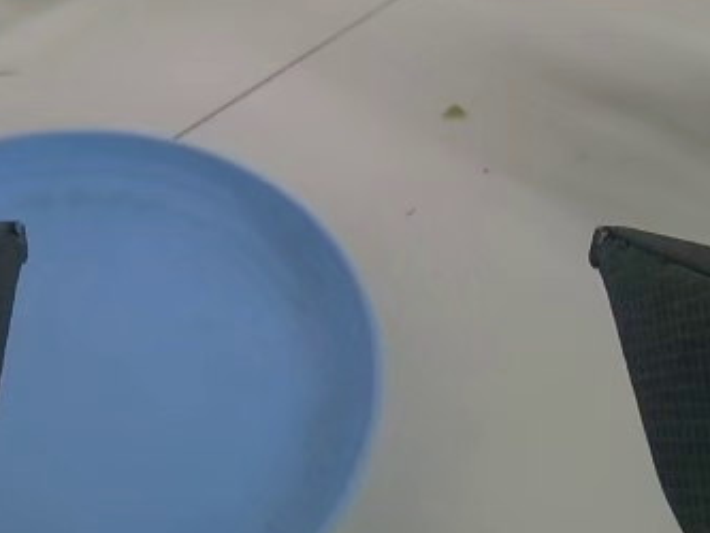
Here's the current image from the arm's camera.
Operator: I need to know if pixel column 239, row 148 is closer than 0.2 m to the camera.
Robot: No.
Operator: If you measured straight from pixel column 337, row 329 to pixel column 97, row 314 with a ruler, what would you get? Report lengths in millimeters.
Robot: I'd say 79 mm.
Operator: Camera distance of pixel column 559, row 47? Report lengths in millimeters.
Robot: I'd estimate 433 mm.
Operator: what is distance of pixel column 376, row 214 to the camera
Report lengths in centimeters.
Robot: About 33.0 cm.
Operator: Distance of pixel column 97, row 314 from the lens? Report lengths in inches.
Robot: About 10.8 in from the camera.
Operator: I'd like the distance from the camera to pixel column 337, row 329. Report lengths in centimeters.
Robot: That's 27.4 cm.
